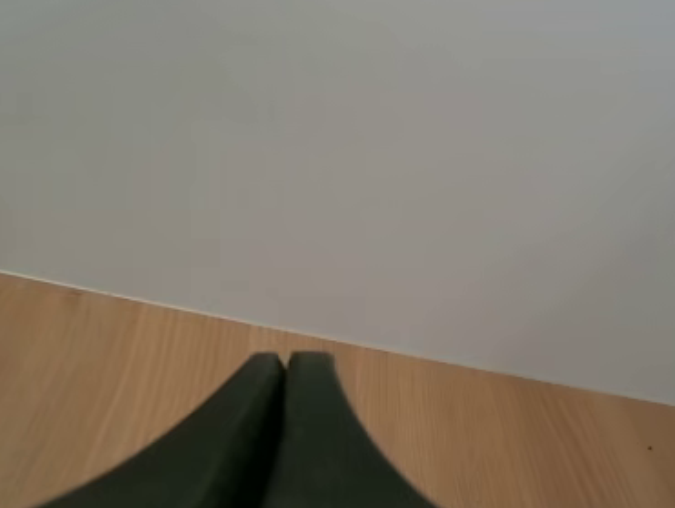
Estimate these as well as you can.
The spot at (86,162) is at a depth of 47.6 centimeters.
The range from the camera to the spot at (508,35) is 42.3 centimeters.
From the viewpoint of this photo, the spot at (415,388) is 54.1 centimeters away.
